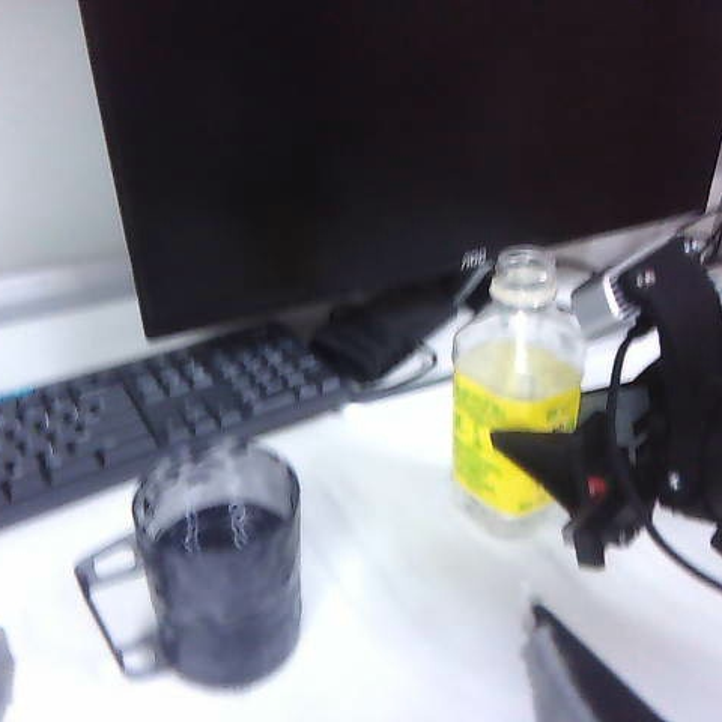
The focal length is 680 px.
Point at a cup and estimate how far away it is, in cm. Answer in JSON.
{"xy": [241, 567], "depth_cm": 29.3}
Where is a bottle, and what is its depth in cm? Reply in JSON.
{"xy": [518, 354], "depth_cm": 35.0}
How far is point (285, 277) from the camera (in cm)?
49.3
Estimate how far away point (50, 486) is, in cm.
43.5
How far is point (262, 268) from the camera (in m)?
0.482
